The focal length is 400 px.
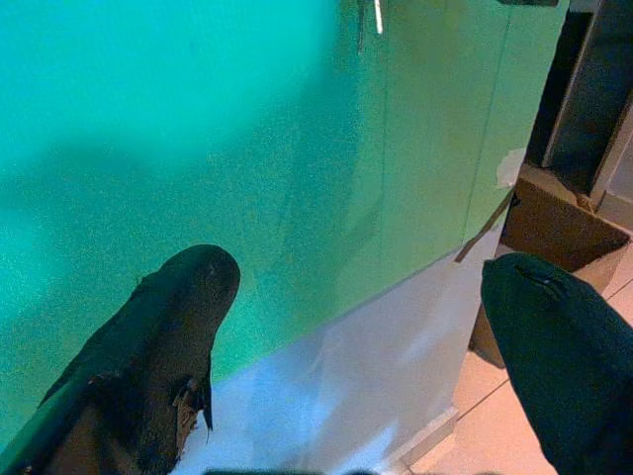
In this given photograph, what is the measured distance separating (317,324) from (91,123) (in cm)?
24.1

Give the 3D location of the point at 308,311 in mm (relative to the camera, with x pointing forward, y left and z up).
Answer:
(334, 10, -62)

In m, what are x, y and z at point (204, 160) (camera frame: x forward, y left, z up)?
(0.213, 0.061, 0.040)

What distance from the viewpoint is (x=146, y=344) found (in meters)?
0.062

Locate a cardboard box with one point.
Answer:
(549, 213)

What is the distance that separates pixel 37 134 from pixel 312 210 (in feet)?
0.530

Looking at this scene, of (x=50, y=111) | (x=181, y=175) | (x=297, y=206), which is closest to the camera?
(x=50, y=111)

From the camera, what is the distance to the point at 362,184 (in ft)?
0.966

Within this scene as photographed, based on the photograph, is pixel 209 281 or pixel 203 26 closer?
pixel 209 281

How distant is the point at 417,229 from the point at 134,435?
33.4 cm

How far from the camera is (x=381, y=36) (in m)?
0.239

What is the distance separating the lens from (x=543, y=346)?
0.249 feet

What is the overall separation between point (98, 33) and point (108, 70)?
1.4cm

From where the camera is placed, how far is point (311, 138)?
24.8 centimetres

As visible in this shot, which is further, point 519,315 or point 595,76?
point 595,76

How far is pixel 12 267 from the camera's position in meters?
0.183

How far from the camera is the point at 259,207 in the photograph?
0.252 metres

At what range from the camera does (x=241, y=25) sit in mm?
189
